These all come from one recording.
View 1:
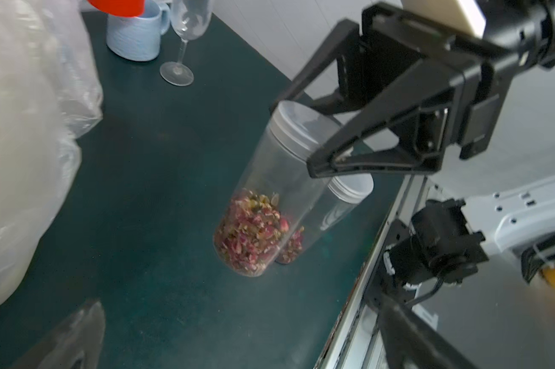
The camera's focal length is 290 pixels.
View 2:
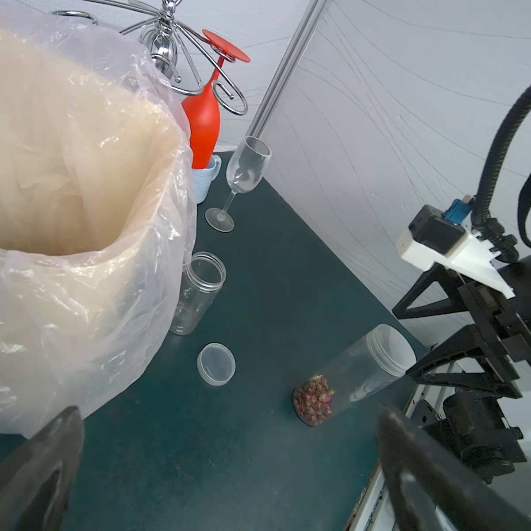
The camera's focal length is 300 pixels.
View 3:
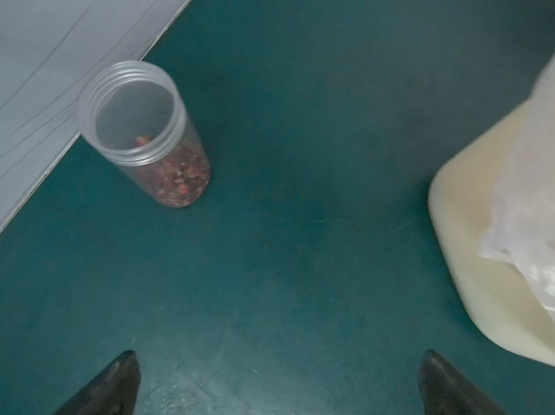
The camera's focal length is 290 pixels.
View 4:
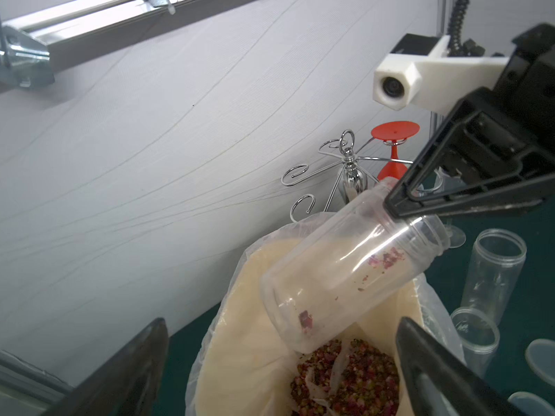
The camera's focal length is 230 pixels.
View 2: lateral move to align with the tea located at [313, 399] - right: 12cm
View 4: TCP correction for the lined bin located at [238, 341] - left: 5cm, then down: 17cm
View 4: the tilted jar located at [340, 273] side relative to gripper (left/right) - right
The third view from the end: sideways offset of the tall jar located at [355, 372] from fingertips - right: 16cm
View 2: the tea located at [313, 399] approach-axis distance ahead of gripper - 22cm
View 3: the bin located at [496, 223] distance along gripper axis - 8cm
